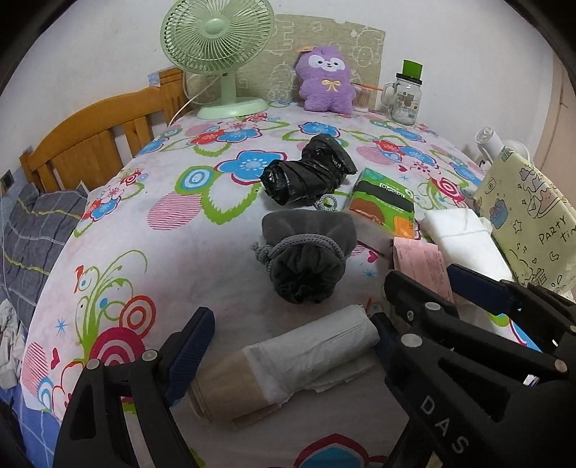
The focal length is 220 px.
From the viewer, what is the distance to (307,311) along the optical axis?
5.03 inches

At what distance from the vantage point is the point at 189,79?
0.441 m

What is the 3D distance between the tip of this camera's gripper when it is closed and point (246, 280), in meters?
0.034

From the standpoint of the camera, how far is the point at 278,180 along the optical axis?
163mm

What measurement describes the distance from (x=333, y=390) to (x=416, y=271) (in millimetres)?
85

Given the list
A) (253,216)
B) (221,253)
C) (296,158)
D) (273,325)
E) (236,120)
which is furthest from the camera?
(236,120)

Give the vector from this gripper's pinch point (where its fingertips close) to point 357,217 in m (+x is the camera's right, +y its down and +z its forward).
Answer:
(0.046, -0.058, 0.015)

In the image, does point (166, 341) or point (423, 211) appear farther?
point (423, 211)

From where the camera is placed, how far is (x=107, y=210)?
0.623 ft

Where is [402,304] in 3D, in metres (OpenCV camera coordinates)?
(0.054, 0.025, 0.096)

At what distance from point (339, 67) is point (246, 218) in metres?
0.507

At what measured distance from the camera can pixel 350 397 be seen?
9.4 centimetres

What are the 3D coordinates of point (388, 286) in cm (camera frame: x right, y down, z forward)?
(5.6, 2.0, 11.7)

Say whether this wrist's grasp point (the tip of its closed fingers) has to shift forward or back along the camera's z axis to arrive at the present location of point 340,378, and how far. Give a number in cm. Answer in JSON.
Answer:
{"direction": "back", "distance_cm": 3.1}

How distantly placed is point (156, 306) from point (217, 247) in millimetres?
63

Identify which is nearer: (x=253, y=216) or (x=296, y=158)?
(x=253, y=216)

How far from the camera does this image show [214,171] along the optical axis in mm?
234

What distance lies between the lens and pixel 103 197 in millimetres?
207

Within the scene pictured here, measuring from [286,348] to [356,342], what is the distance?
0.110ft

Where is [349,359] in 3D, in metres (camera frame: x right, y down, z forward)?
(0.029, 0.053, 0.098)

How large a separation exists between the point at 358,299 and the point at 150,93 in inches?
28.33

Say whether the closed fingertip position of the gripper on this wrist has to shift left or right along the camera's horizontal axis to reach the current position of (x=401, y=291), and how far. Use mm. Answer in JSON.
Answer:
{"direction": "right", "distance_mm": 58}

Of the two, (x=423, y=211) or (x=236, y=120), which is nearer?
(x=423, y=211)

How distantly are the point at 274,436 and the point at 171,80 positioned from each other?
2.370 feet

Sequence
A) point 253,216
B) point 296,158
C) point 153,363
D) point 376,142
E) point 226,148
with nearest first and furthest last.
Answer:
point 153,363, point 253,216, point 296,158, point 226,148, point 376,142

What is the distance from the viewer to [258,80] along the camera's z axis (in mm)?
489

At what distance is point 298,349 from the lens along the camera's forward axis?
96mm
